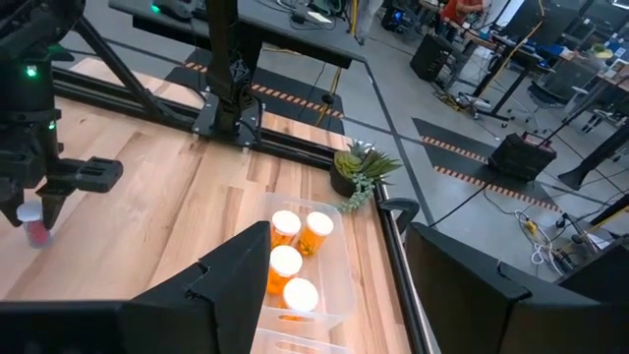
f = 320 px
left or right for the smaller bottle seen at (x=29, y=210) left
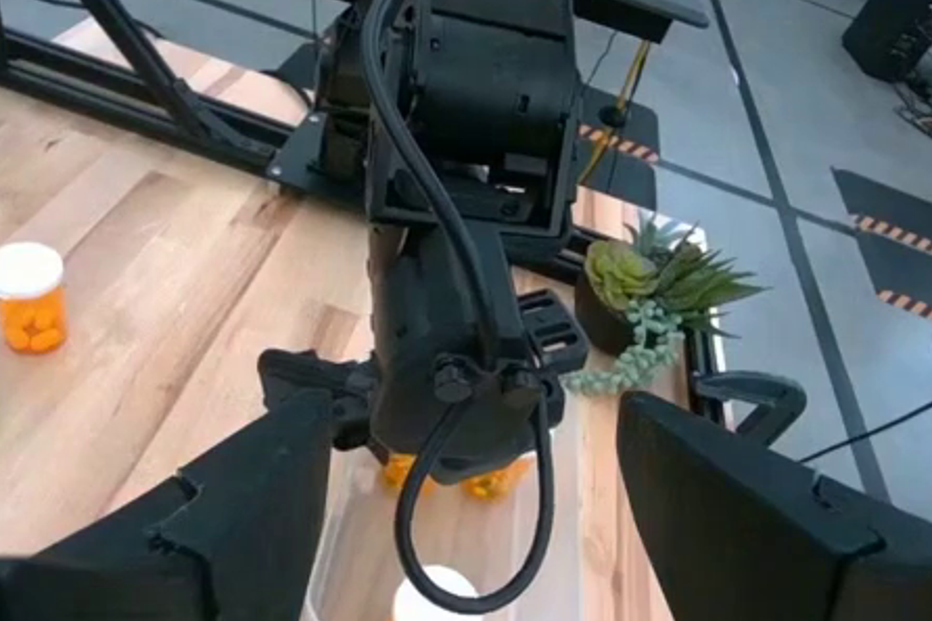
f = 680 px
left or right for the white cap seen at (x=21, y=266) left
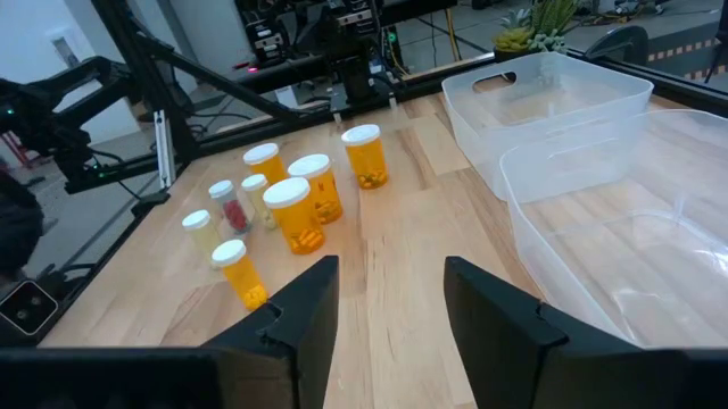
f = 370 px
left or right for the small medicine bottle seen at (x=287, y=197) left
